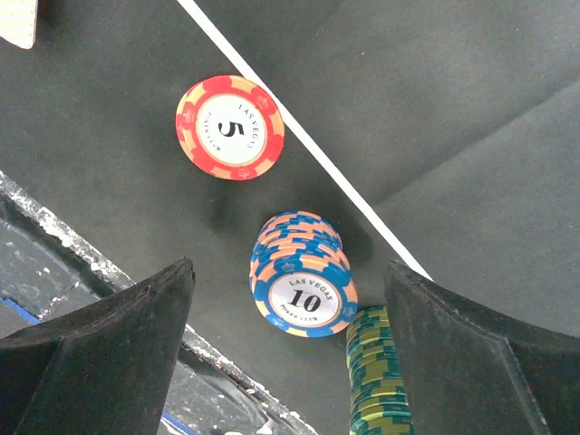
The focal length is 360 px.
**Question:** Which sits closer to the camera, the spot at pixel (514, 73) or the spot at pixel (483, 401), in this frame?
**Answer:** Should be the spot at pixel (483, 401).

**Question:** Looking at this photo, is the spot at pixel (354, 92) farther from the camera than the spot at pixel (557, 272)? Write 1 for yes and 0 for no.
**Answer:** 0

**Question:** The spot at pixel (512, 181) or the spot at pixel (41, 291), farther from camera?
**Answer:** The spot at pixel (41, 291), by depth.

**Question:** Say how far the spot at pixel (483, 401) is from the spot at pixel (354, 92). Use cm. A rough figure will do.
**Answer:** Around 10 centimetres, point to point.

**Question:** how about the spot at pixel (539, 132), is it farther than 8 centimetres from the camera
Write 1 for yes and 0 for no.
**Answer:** 1

